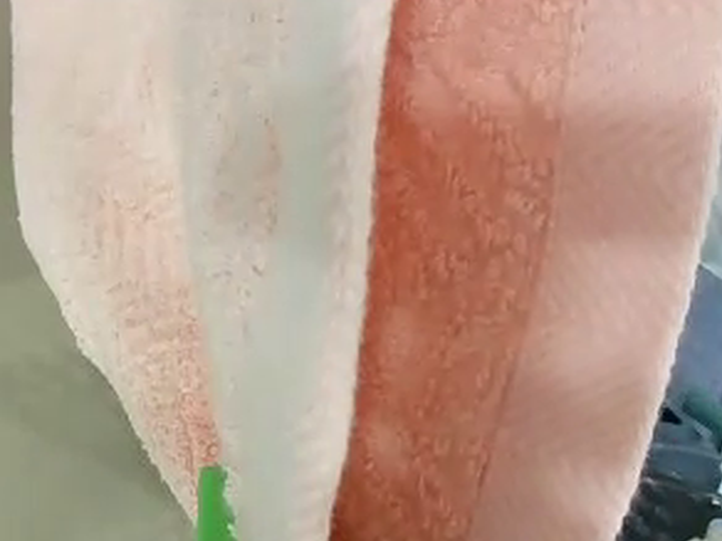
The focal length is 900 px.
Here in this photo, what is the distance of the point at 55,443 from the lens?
1.735 ft

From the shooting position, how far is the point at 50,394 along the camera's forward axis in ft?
1.70

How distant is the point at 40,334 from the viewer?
505 mm

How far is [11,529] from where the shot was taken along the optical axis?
1.758 feet

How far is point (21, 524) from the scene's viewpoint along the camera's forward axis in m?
0.54
